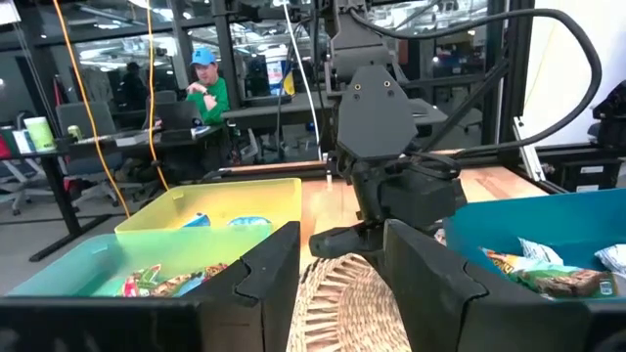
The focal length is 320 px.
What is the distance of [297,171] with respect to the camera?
0.829 m

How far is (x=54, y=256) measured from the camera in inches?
97.39

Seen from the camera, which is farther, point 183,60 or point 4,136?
point 183,60

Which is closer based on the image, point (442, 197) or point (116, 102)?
point (442, 197)

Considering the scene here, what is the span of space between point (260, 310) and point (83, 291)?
46.2 centimetres

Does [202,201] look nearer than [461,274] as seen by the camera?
No

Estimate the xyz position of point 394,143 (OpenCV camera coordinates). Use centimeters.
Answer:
(6.3, -2.9, 25.3)

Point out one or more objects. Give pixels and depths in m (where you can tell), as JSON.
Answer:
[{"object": "desk", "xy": [265, 112], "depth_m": 1.103}, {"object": "office chair", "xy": [73, 121]}]

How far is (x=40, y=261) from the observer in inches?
94.70

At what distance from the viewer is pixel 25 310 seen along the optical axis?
0.036 metres

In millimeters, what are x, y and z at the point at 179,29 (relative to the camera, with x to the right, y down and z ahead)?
(-1489, -1633, 3432)

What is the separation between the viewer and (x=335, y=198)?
0.658m

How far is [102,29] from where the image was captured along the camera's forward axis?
12.131 feet

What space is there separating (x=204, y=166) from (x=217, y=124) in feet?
1.144

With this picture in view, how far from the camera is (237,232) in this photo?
0.417 m

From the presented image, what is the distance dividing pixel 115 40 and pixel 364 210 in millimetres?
4413

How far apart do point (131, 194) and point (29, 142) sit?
155.8cm

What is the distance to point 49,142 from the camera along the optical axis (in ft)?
7.194
